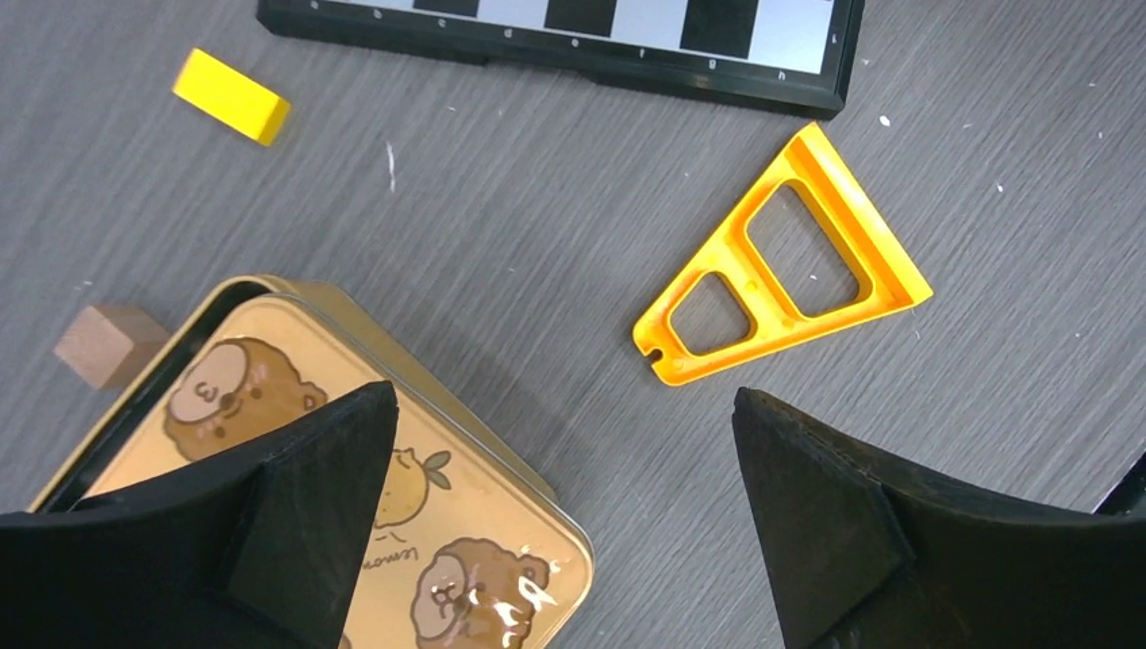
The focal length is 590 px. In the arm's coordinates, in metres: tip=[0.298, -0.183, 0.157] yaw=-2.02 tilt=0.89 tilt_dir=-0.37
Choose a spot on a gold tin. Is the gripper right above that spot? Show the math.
Gold tin: at (461, 541)
Spot straight below the gripper: (592, 366)
Gap right in the picture ≈ -0.049 m
Gap up in the picture ≈ -0.068 m
Picture right, in the arm's axes = (cos(yaw), sin(yaw)) = (cos(-2.02), sin(-2.02)) = (-0.434, -0.901)
Picture up, in the arm's axes = (-sin(yaw), cos(yaw)) = (0.901, -0.434)
Move = gap right × picture right + gap up × picture up = -0.049 × (-0.434, -0.901) + (-0.068) × (0.901, -0.434) = (-0.040, 0.074) m
Target = tip + move = (0.298, -0.183) + (-0.040, 0.074) = (0.258, -0.109) m
Length of the move = √((-0.040)² + 0.074²) = 0.084 m
Lined up (within 0.02 m)? 0.084 ≥ 0.02, so no
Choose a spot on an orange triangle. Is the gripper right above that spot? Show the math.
Orange triangle: at (784, 264)
Spot straight below the gripper: (592, 366)
Gap right in the picture ≈ 0.093 m
Gap up in the picture ≈ 0.049 m
Picture right, in the arm's axes = (cos(yaw), sin(yaw)) = (cos(-2.02), sin(-2.02)) = (-0.434, -0.901)
Picture up, in the arm's axes = (-sin(yaw), cos(yaw)) = (0.901, -0.434)
Move = gap right × picture right + gap up × picture up = 0.093 × (-0.434, -0.901) + 0.049 × (0.901, -0.434) = (0.004, -0.105) m
Target = tip + move = (0.298, -0.183) + (0.004, -0.105) = (0.302, -0.288) m
Length of the move = √(0.004² + (-0.105)²) = 0.105 m
Lined up (within 0.02 m)? 0.105 ≥ 0.02, so no
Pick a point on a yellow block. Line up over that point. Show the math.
Yellow block: at (233, 98)
Spot straight below the gripper: (592, 366)
Gap right in the picture ≈ -0.176 m
Gap up in the picture ≈ 0.132 m
Picture right, in the arm's axes = (cos(yaw), sin(yaw)) = (cos(-2.02), sin(-2.02)) = (-0.434, -0.901)
Picture up, in the arm's axes = (-sin(yaw), cos(yaw)) = (0.901, -0.434)
Move = gap right × picture right + gap up × picture up = -0.176 × (-0.434, -0.901) + 0.132 × (0.901, -0.434) = (0.195, 0.101) m
Target = tip + move = (0.298, -0.183) + (0.195, 0.101) = (0.493, -0.082) m
Length of the move = √(0.195² + 0.101²) = 0.220 m
Lined up before moving (within 0.02 m)? 0.220 ≥ 0.02, so no
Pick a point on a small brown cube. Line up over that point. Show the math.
Small brown cube: at (106, 345)
Spot straight below the gripper: (592, 366)
Gap right in the picture ≈ -0.230 m
Gap up in the picture ≈ 0.010 m
Picture right, in the arm's axes = (cos(yaw), sin(yaw)) = (cos(-2.02), sin(-2.02)) = (-0.434, -0.901)
Picture up, in the arm's axes = (-sin(yaw), cos(yaw)) = (0.901, -0.434)
Move = gap right × picture right + gap up × picture up = -0.230 × (-0.434, -0.901) + 0.010 × (0.901, -0.434) = (0.109, 0.203) m
Target = tip + move = (0.298, -0.183) + (0.109, 0.203) = (0.407, 0.020) m
Length of the move = √(0.109² + 0.203²) = 0.230 m
Lined up before moving (within 0.02 m)? 0.230 ≥ 0.02, so no
